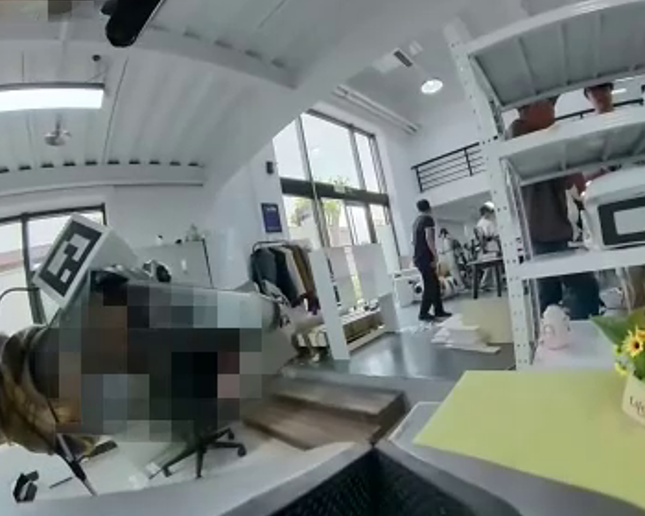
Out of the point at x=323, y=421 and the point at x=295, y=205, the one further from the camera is the point at x=295, y=205.
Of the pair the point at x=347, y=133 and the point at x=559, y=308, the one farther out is the point at x=347, y=133.
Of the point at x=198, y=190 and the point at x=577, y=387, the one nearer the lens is the point at x=577, y=387.
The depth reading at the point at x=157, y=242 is 9.4 ft.
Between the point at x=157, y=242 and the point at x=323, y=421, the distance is 8.0 ft.
